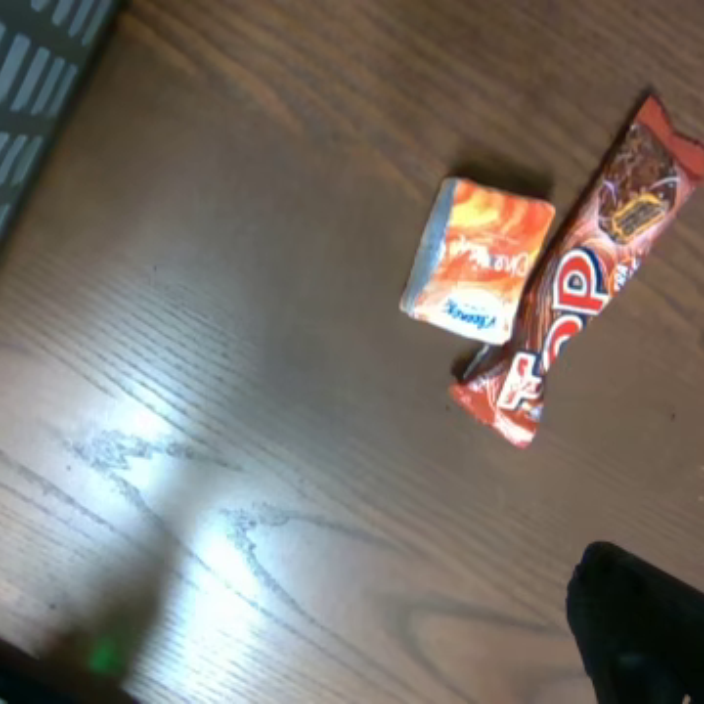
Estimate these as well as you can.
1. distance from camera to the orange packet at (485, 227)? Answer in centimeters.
30.8
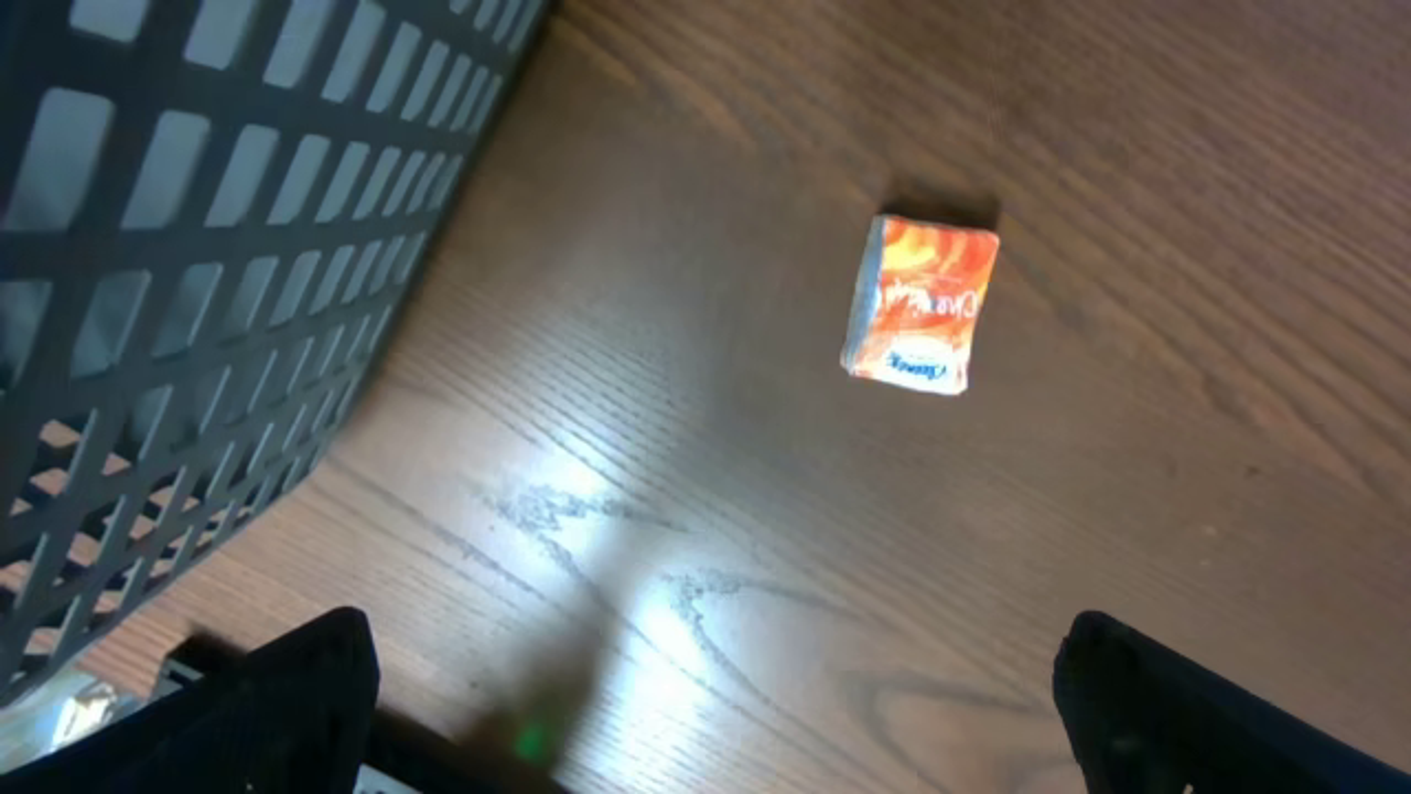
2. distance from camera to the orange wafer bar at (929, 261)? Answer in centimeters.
31.6
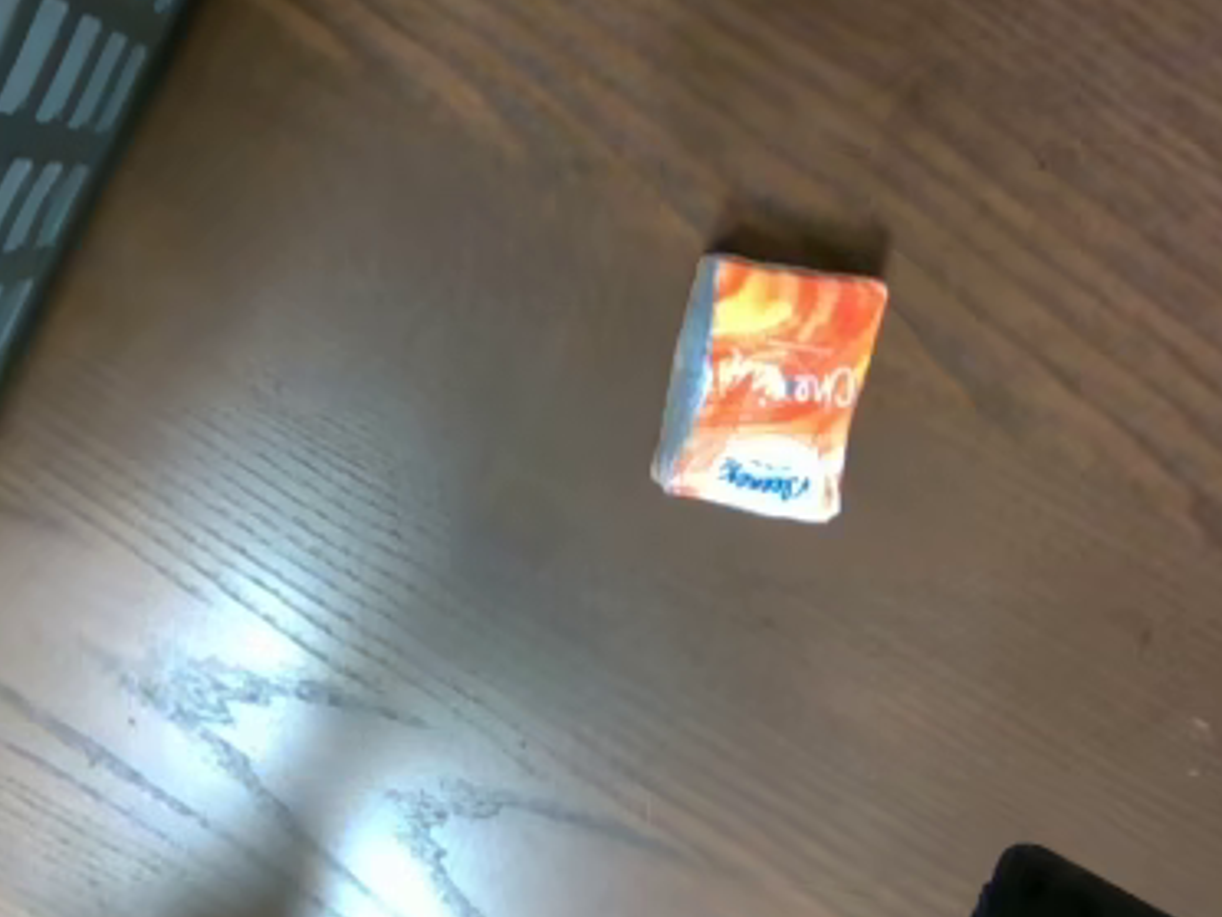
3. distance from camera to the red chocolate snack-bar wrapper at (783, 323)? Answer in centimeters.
31.6
